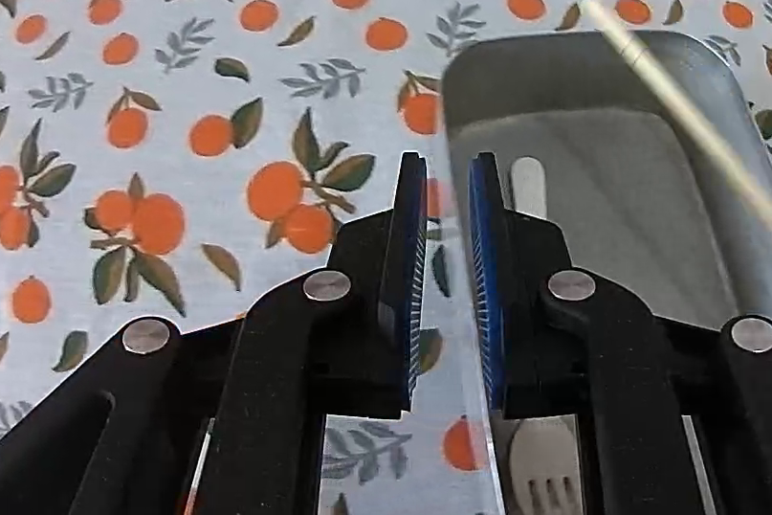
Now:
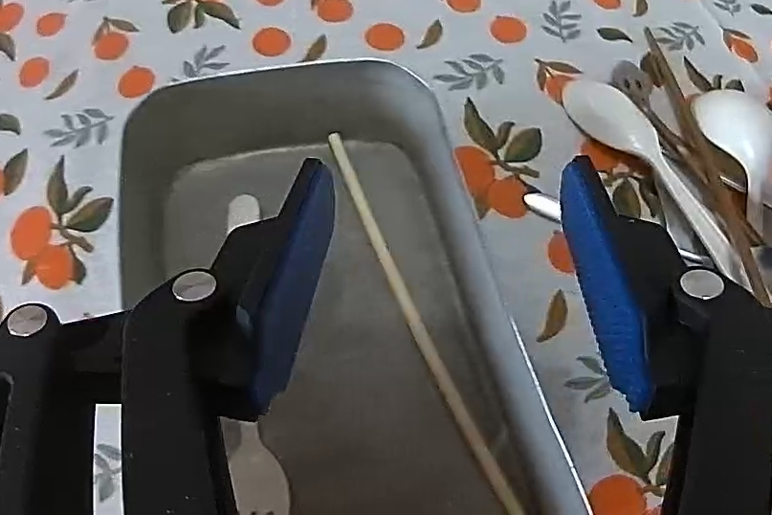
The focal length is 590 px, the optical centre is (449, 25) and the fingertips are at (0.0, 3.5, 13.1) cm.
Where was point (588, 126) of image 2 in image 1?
out of view
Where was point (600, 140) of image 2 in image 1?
out of view
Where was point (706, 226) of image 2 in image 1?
out of view
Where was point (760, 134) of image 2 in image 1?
out of view
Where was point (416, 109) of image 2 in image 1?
[703, 83]
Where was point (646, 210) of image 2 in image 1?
out of view
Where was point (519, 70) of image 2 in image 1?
[752, 54]
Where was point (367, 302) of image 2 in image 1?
[640, 266]
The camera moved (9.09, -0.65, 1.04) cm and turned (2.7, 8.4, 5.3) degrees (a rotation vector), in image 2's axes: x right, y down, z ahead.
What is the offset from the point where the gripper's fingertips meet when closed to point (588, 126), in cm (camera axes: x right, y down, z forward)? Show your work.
In image 1: out of view, so can't triangulate
Estimated depth ~ 28.7 cm
Right of the camera ~ 7.0 cm
Down from the camera ~ 5.1 cm
From the fingertips = (right, down, depth) - fingertips = (7.0, 5.1, 28.7) - (0.0, 3.5, 13.1) = (7.0, 1.6, 15.6) cm
Would the fingertips close on that exact spot? no
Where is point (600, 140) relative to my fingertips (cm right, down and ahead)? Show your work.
In image 1: out of view, so can't triangulate
Estimated depth ~ 28.1 cm
Right of the camera ~ 7.4 cm
Down from the camera ~ 5.7 cm
From the fingertips = (right, down, depth) - fingertips = (7.4, 5.7, 28.1) - (0.0, 3.5, 13.1) = (7.4, 2.2, 15.0) cm
Would the fingertips close on that exact spot? no
